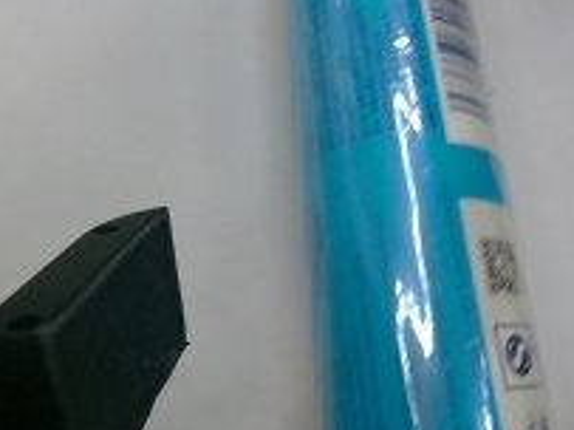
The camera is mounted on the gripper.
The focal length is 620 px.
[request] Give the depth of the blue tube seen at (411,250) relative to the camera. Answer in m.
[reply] 0.145 m.
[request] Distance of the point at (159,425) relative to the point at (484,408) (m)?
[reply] 0.101 m.
